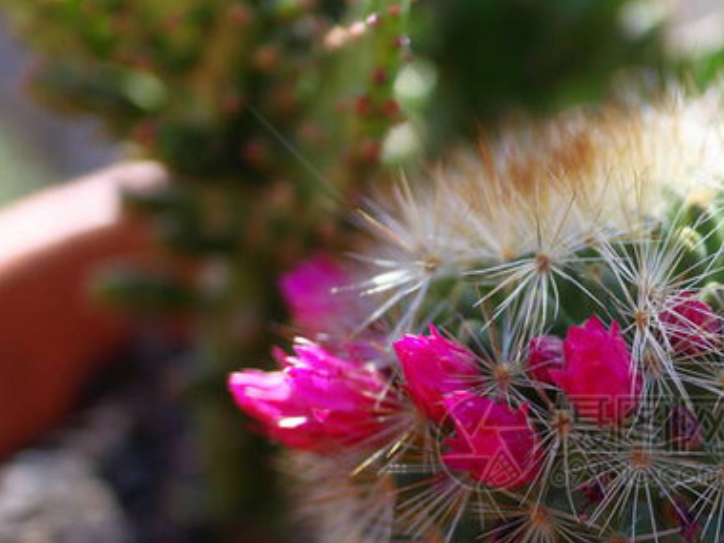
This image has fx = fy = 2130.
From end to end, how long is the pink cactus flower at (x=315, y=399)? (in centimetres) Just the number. 1.3
